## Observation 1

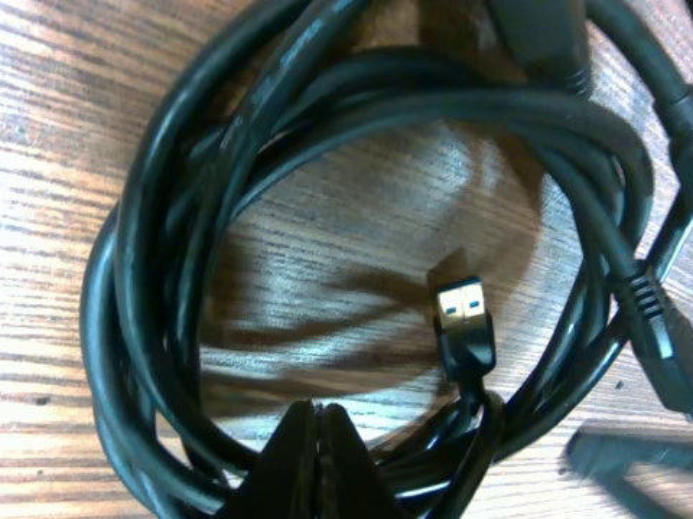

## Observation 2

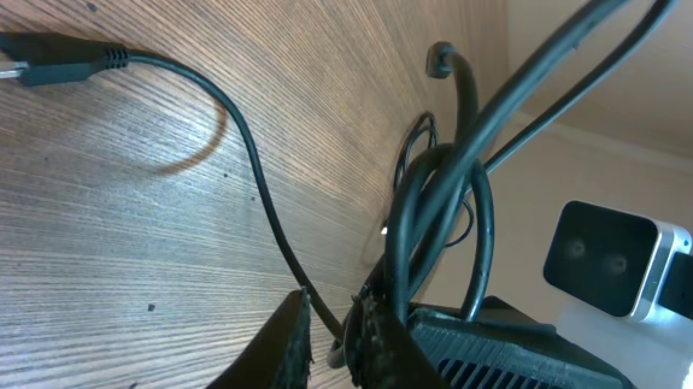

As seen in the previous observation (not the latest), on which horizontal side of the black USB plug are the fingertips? left
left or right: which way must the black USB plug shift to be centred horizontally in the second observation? right
